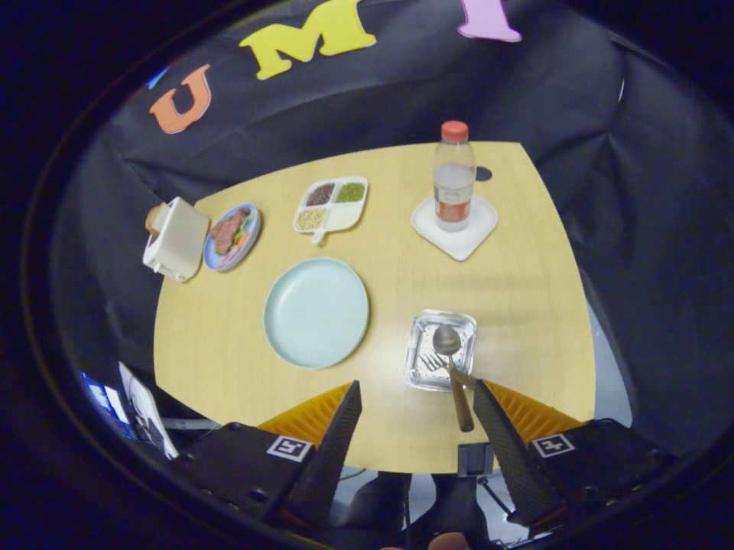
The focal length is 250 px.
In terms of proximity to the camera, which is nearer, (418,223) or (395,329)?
(395,329)

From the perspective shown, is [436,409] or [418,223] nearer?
[436,409]

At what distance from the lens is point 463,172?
0.891 feet

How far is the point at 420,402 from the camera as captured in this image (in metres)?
0.31

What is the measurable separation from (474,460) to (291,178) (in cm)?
83.6

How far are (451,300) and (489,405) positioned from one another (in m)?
0.28

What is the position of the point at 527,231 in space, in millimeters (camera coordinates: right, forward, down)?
(289, 374, -95)

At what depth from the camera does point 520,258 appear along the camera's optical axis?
0.36m

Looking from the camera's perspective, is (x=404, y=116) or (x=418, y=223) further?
(x=404, y=116)

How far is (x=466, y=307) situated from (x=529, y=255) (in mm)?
159

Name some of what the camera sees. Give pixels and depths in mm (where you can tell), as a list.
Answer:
- bare plate (316,312): 420 mm
- wire holder (440,349)

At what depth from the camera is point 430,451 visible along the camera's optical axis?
26.6 centimetres

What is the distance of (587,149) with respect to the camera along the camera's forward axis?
435 millimetres

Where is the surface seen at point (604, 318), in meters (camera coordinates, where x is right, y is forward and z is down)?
(0.861, 0.575, 0.188)

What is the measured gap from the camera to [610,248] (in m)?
0.51

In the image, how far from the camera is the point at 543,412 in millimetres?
73

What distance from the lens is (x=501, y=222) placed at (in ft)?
1.30

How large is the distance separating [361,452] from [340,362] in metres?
0.18
